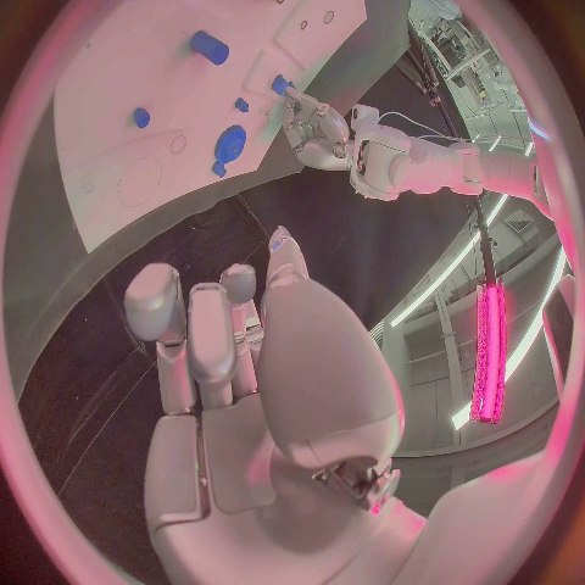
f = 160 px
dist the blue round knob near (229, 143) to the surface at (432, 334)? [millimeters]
Best guess: 3289 mm.
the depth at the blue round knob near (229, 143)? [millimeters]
Maybe 214 mm.
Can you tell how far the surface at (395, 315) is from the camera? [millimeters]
Looks like 2129 mm.
